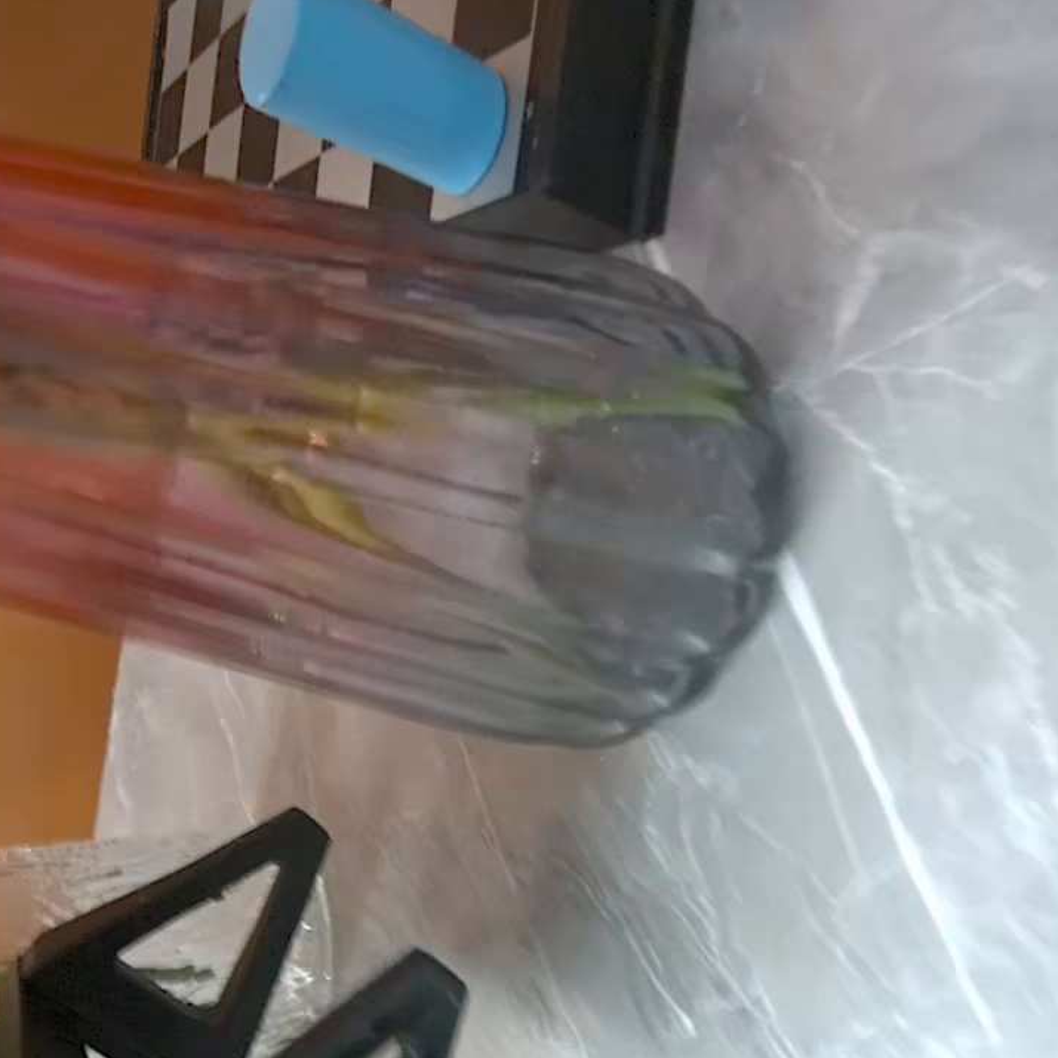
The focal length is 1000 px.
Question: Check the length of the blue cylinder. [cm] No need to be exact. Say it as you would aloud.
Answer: Six centimetres

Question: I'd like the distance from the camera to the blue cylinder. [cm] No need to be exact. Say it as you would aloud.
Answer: Twenty-two centimetres

